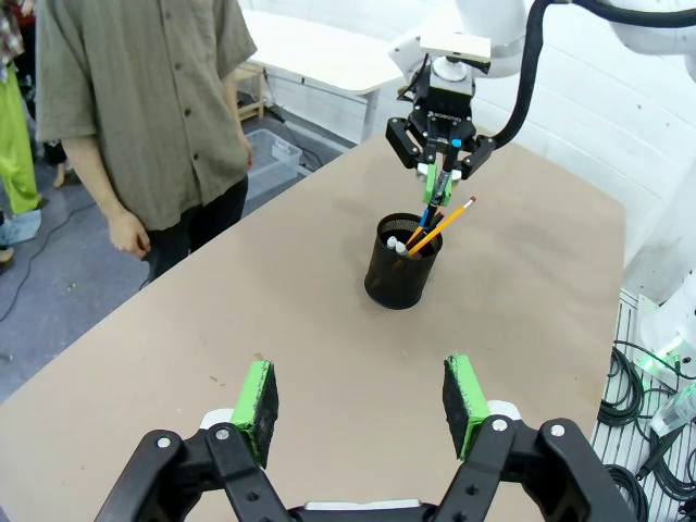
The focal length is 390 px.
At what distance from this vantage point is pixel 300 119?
2876 millimetres

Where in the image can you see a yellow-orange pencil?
[450,216]

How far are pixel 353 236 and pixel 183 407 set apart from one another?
34.6 centimetres

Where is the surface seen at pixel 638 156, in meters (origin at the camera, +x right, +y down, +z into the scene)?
(1.292, -0.477, 1.358)

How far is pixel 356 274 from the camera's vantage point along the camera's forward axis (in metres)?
0.55

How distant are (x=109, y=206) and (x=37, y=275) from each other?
135.2 centimetres

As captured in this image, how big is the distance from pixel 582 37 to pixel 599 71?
16.4 cm

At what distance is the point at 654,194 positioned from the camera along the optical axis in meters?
1.37

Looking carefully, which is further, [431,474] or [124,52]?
[124,52]

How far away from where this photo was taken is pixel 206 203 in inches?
33.42

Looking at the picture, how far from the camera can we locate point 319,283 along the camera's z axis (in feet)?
1.73

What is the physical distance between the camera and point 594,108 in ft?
4.63

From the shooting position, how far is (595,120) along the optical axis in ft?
4.70

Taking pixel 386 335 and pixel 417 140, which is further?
pixel 386 335

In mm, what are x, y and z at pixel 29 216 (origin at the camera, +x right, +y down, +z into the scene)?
(-1818, -271, 1739)

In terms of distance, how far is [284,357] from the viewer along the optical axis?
17.57 inches

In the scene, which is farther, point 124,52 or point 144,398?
point 124,52

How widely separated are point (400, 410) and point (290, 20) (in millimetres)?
1686

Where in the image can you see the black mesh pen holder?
[399, 264]
